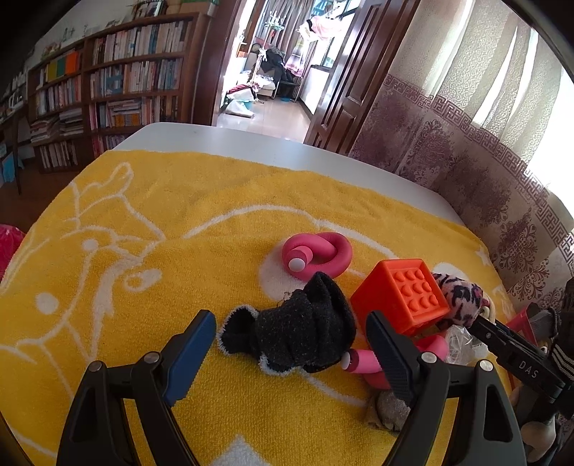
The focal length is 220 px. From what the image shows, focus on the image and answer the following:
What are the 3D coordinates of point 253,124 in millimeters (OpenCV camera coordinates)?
(-442, -1545, 2317)

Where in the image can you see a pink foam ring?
(319,251)

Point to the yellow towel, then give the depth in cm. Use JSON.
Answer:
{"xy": [143, 251], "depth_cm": 15.1}

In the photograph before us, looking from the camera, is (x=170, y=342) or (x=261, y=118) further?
(x=261, y=118)

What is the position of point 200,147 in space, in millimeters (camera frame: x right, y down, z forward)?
(-141, -163, 296)

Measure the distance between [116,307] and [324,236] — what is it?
181 millimetres

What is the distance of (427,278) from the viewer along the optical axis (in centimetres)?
15.4

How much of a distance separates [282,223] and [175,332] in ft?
0.472

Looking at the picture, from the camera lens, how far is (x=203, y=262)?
0.164 meters

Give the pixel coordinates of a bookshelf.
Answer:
[118, 82]

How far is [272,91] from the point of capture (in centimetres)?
317.8

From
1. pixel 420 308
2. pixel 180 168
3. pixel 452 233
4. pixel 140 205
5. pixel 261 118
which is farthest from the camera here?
pixel 261 118

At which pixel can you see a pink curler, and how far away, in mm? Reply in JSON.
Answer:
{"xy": [362, 360], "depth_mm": 111}

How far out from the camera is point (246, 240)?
7.56 inches

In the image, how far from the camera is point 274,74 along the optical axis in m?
3.079

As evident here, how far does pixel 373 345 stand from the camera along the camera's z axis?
9.7cm

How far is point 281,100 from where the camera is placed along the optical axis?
3.519 meters

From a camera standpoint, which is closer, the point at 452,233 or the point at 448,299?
the point at 448,299

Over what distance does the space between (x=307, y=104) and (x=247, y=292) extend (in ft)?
13.546

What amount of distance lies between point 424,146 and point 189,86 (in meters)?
1.295

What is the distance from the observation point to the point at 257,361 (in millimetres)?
125
